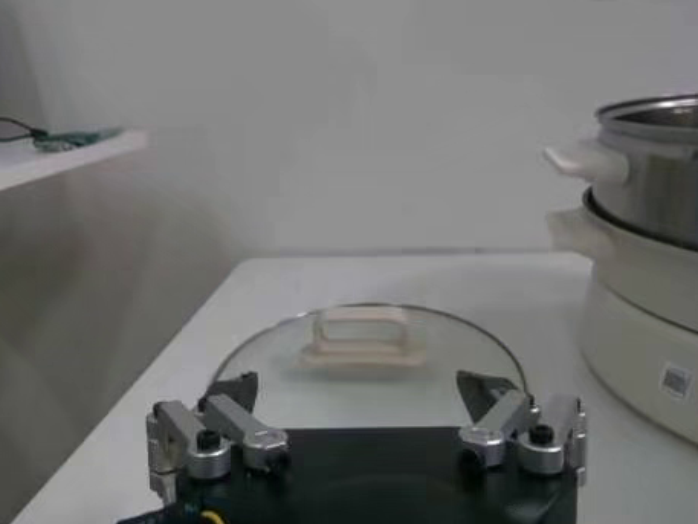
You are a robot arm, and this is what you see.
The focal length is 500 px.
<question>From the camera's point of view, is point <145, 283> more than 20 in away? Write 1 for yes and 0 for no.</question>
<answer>1</answer>
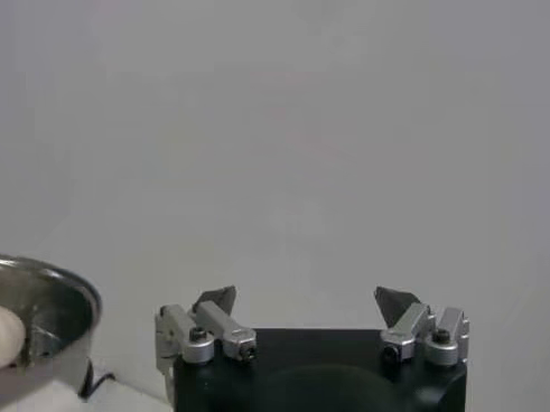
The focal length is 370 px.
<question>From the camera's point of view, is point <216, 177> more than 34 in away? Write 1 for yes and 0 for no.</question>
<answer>0</answer>
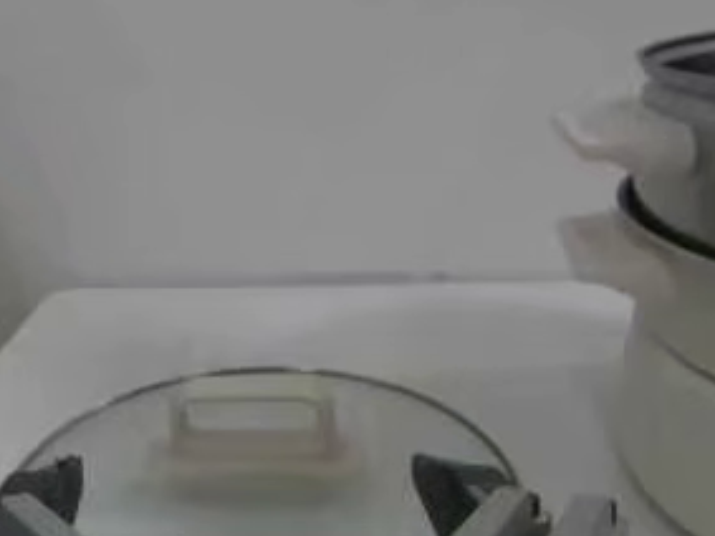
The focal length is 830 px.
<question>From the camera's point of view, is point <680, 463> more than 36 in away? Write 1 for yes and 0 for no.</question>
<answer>0</answer>
